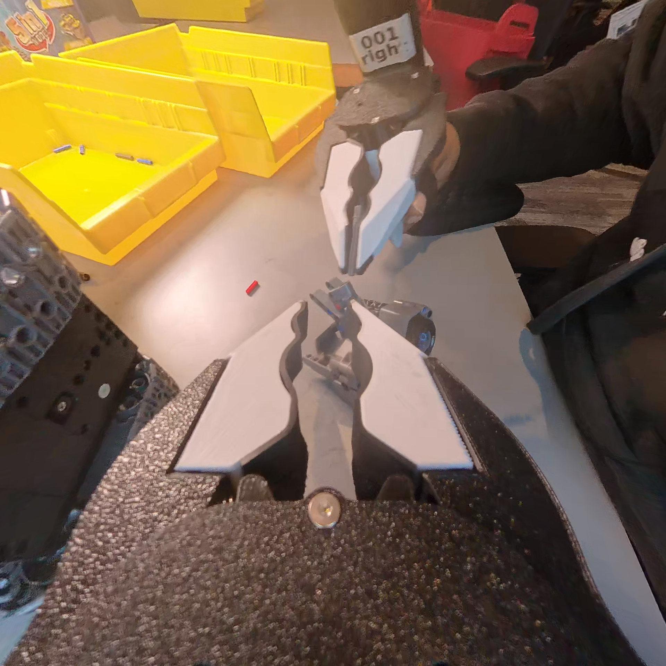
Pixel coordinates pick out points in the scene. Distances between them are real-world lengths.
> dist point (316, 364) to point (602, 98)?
36.8 cm
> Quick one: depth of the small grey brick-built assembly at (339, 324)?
18.3 cm
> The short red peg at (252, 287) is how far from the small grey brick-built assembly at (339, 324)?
12.2 cm
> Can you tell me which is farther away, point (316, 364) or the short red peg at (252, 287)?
The short red peg at (252, 287)
